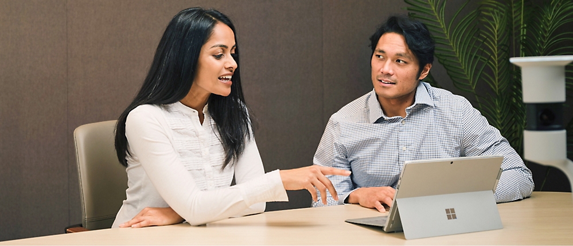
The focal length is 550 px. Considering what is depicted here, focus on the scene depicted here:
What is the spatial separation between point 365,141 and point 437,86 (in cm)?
123

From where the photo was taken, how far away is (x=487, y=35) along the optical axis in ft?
12.5

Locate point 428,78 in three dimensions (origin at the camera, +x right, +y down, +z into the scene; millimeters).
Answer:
(871, -271, 3381)

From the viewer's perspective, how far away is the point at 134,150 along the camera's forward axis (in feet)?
5.85

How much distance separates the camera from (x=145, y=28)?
3.24 meters

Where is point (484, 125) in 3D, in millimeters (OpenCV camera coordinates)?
(854, 12, 2381)

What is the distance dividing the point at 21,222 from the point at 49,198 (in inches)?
7.4

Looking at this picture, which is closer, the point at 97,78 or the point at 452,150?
the point at 452,150

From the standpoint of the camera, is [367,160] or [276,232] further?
[367,160]

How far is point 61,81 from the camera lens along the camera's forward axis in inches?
121

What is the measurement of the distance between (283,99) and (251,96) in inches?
8.9

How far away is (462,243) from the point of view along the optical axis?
141 centimetres

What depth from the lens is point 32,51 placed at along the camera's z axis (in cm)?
300

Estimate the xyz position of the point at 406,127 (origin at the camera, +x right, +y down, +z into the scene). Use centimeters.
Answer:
(52, 2, 238)

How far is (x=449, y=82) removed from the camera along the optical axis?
3.82 m

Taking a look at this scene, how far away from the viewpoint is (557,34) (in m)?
3.32

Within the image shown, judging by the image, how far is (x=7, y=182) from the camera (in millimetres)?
2986

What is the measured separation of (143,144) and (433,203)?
0.89 metres

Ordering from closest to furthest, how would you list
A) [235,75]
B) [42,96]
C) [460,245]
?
[460,245], [235,75], [42,96]

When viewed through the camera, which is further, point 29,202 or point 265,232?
point 29,202

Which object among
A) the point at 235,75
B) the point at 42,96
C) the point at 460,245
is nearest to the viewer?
the point at 460,245

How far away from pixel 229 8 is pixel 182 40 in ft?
5.20

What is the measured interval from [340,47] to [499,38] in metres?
1.01
